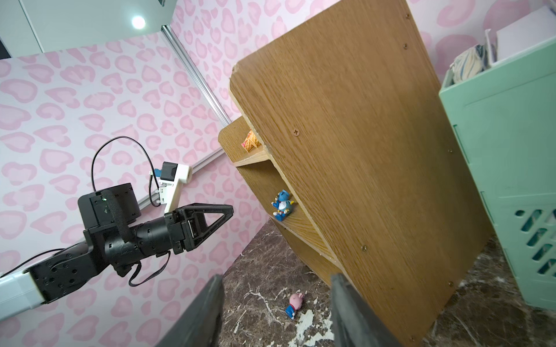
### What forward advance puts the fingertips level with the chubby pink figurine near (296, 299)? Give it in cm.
20.5 cm.

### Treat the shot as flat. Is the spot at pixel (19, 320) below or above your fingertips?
The spot at pixel (19, 320) appears below the fingertips in the shot.

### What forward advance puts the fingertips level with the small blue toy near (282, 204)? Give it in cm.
30.8 cm.

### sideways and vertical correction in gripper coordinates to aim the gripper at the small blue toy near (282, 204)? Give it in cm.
The in-plane displacement from the gripper axis to the small blue toy near (282, 204) amounts to 1.2 cm to the right and 16.8 cm down.

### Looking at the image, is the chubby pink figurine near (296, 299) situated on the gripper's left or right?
I'd say right.

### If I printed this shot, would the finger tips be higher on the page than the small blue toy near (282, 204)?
No.

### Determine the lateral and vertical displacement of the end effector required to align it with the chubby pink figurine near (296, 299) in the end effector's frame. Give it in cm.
Shift 4.2 cm to the right and 33.2 cm down.

